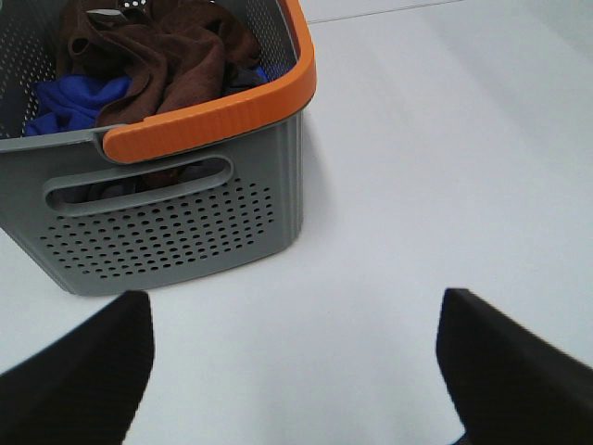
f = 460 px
Operator: distance camera point (463, 419)
[A] 5.8 centimetres
[B] 3.2 centimetres
[C] 10.8 centimetres
[D] 19.9 centimetres
Robot: C
Operator: Okay, point (209, 43) versus point (223, 415): which one's closer to the camera?
[A] point (209, 43)
[B] point (223, 415)
Robot: B
Operator: Depth of point (577, 212) from the viewer?
[A] 69.3 centimetres
[B] 44.7 centimetres
Robot: B
Operator: Camera distance of point (270, 364)?
[A] 54.9 centimetres
[B] 83.0 centimetres
[C] 24.0 centimetres
[D] 36.3 centimetres
Robot: D
Operator: Report the depth value at point (261, 162).
[A] 16.5 centimetres
[B] 8.4 centimetres
[C] 32.4 centimetres
[D] 4.3 centimetres
Robot: C
Operator: what depth is point (543, 255) at
[A] 12.8 centimetres
[B] 19.0 centimetres
[C] 28.1 centimetres
[D] 41.7 centimetres
Robot: D
Operator: What is the true 3D distance from point (463, 419) to point (223, 415)?
[A] 41.8 centimetres
[B] 64.4 centimetres
[C] 27.2 centimetres
[D] 99.1 centimetres
Robot: C
